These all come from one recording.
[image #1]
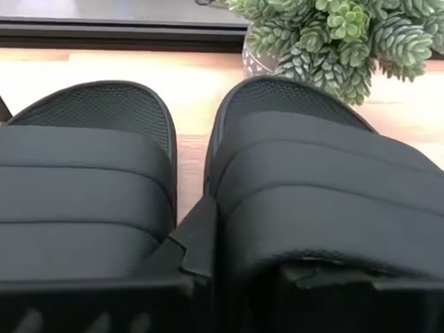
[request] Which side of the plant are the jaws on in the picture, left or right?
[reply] left
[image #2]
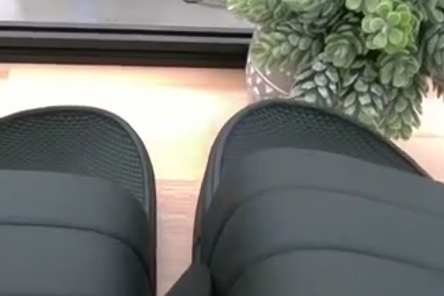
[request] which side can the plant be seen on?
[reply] right
